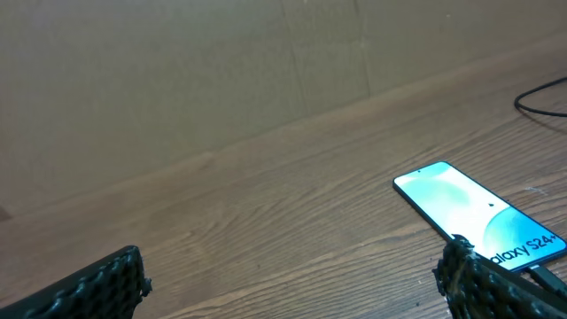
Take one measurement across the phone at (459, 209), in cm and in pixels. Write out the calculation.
Actual span ≈ 15.5 cm
Opposite edges: (406, 174), (540, 263)
Span in the image = √((540 − 406)² + (263 − 174)²) = 161 px
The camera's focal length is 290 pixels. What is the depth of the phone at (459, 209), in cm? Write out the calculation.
Depth = focal length × actual span / span in the image = 290 × 15.5 / 161 = 27.9 cm
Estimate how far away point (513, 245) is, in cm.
24.6
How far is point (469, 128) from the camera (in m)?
0.428
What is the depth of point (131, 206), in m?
0.504
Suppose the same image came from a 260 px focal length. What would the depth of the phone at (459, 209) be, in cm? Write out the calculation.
Depth = focal length × actual span / span in the image = 260 × 15.5 / 161 = 25.0 cm
